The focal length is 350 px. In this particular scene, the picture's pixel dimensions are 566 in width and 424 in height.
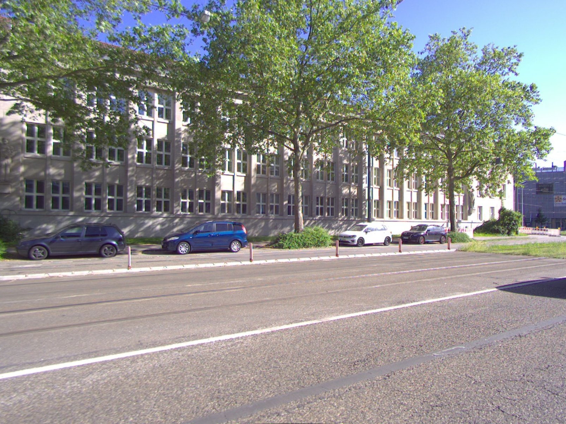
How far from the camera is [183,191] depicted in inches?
1285

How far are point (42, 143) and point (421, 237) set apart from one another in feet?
90.5

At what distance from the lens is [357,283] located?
8641 millimetres

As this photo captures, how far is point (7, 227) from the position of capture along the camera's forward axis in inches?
775

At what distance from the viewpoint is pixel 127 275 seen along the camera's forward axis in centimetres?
1012

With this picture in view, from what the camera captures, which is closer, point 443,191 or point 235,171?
point 235,171

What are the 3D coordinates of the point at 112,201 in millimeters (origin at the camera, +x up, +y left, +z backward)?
(862, 14841, -30959)

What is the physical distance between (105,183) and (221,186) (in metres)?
8.59

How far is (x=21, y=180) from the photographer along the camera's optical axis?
23043mm

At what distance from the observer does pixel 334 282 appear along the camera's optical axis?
8.78 m

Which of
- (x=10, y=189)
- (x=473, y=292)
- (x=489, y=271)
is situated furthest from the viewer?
(x=10, y=189)

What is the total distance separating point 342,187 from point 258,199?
9.94 m

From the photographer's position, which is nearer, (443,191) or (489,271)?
(489,271)

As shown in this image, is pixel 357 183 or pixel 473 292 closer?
pixel 473 292

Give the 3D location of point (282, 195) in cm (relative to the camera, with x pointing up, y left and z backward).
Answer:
(150, 0, -3255)

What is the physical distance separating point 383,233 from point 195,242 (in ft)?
44.8

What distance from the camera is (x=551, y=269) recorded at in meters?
10.9

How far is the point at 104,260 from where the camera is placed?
49.6ft

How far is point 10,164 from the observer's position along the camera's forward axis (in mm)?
22456

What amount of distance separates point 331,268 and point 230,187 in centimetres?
2016

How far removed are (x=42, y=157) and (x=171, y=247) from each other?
13.2 metres

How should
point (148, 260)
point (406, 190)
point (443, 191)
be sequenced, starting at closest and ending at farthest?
point (148, 260), point (443, 191), point (406, 190)

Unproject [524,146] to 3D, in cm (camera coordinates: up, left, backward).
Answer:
(511, -1948, -2737)
